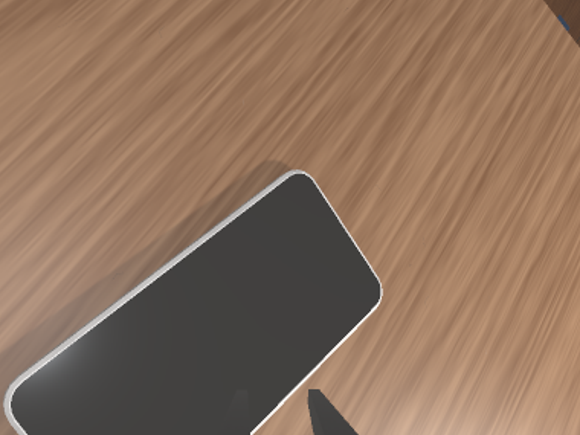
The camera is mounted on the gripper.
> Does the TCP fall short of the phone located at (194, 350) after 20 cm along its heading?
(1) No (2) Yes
1
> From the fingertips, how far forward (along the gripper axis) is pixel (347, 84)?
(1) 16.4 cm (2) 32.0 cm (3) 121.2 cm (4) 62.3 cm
1
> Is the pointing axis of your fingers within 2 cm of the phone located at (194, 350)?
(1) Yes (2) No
2
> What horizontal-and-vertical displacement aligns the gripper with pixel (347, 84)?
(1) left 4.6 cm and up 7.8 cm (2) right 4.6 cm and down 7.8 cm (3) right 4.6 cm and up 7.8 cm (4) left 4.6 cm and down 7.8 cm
3
